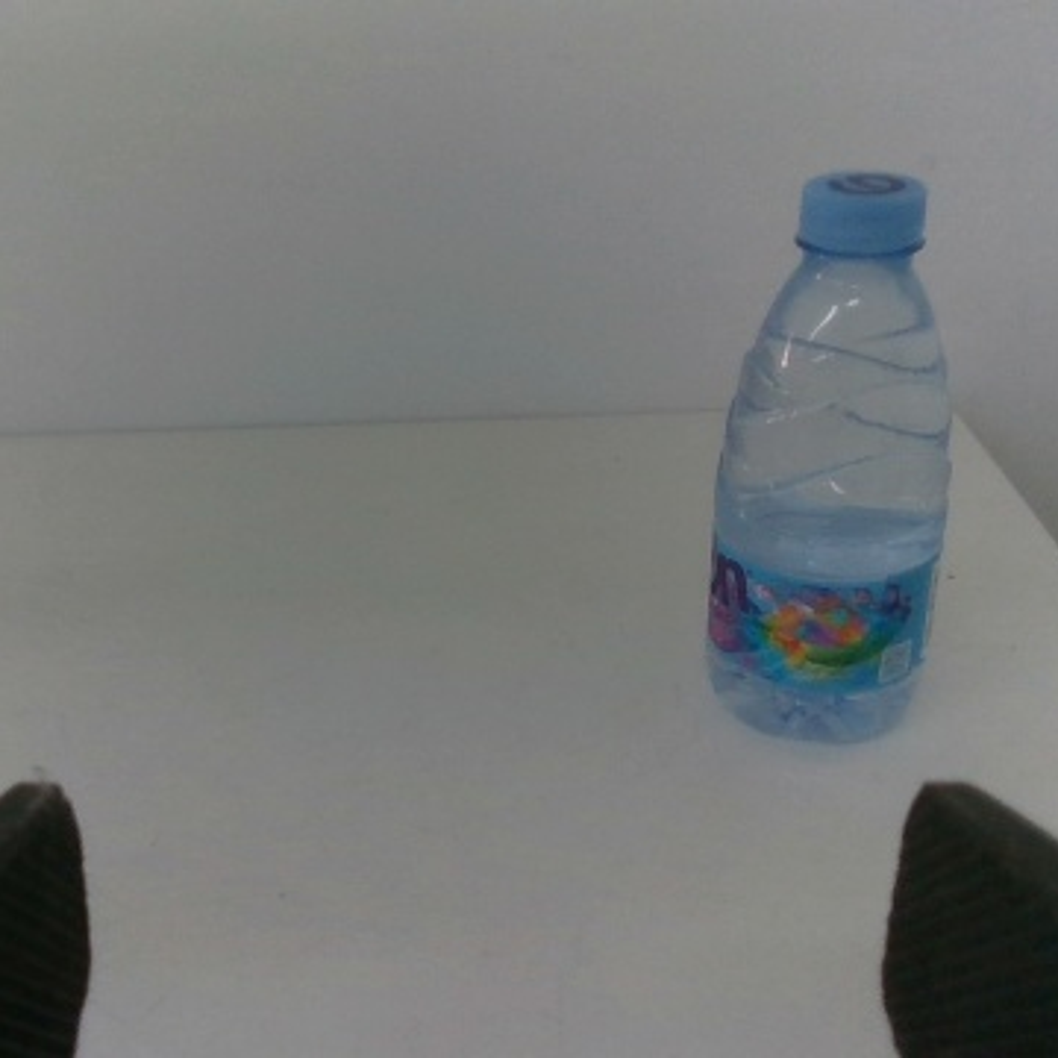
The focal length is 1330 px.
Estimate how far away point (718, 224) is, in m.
0.599
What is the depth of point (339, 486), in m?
0.593
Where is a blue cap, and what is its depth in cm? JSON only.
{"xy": [865, 207], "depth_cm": 33.1}
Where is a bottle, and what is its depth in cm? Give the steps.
Location: (839, 424)
Edges: (809, 739), (860, 174)
Size in the image = √((860 − 809)² + (739 − 174)²) = 567 px
Actual size ≈ 16.5 cm
Depth = focal length × actual size / size in the image = 1330 × 16.5 / 567 = 38.7 cm
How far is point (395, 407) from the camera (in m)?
0.652
